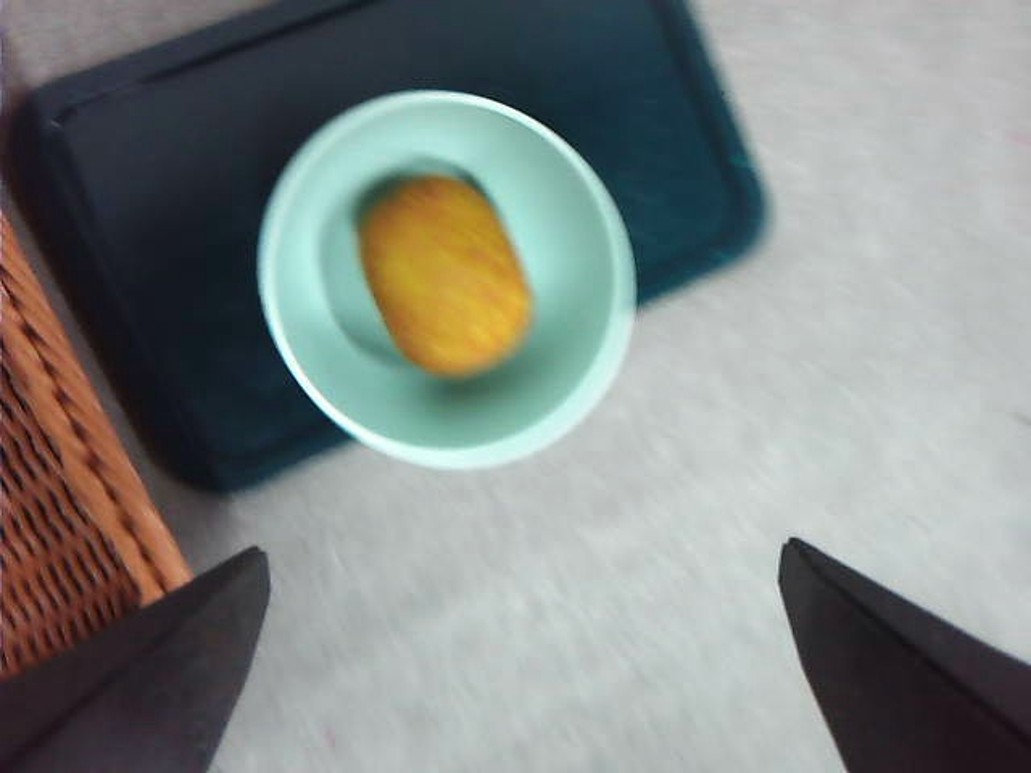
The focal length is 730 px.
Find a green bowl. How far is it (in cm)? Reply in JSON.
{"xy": [564, 395], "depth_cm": 26.2}
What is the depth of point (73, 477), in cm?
21.7
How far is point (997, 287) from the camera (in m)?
0.35
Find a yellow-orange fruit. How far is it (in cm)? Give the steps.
Pixel: (447, 274)
Edge pixels: (399, 181), (489, 368)
Size in pixels = √((489 - 399)² + (368 - 181)²) = 208 px
Real size ≈ 7.5 cm
Distance from the camera = focal length × real size / size in pixels = 730 × 7.5 / 208 = 26.3 cm
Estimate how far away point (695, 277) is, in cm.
32.0
